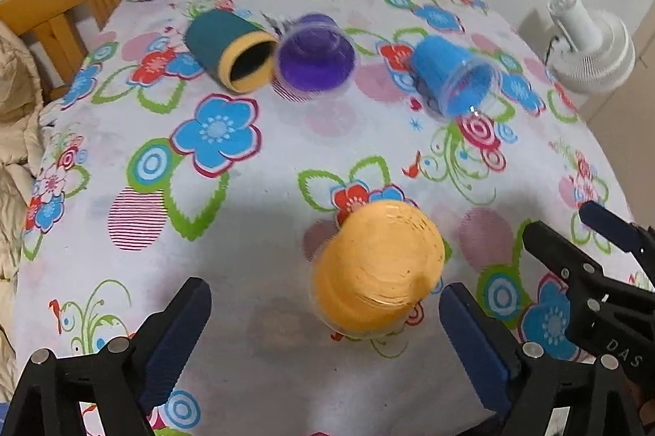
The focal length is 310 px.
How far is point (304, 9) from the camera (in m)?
0.38
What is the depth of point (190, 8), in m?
0.38
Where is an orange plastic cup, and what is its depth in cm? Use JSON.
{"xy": [385, 259], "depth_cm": 13.7}
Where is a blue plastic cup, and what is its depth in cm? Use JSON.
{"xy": [458, 76], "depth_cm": 23.6}
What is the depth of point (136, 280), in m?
0.20
